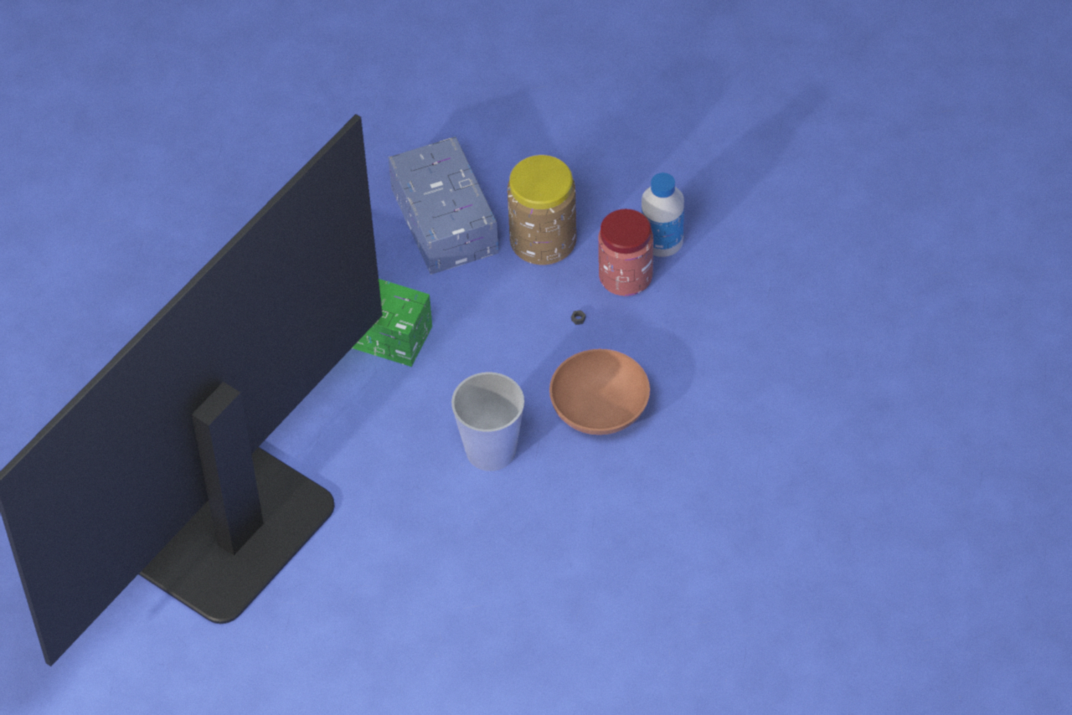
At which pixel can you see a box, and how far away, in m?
(443,205), 3.896 m

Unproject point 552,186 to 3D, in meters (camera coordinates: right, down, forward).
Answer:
(0.020, -0.210, 3.831)

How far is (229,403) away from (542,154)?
73.0cm

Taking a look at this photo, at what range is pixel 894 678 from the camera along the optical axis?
3560mm

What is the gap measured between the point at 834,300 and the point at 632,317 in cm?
25.2

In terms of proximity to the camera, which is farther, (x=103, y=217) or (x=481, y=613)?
(x=103, y=217)

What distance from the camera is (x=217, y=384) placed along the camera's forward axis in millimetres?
3477

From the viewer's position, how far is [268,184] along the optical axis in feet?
13.15

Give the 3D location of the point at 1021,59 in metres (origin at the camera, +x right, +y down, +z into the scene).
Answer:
(0.638, -0.392, 4.100)

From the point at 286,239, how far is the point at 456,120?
0.67 metres

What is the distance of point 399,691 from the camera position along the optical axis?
356.6 cm

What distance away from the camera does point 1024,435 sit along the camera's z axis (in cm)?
375.1

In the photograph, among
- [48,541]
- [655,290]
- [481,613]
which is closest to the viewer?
[48,541]

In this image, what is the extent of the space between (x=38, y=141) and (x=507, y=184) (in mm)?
647

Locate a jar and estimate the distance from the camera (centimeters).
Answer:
(542, 209), 383.0 centimeters

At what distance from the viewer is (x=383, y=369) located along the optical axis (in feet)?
12.57

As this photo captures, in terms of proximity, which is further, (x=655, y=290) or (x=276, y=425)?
(x=655, y=290)

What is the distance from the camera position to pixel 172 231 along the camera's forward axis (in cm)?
396.6

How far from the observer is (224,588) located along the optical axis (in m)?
3.64
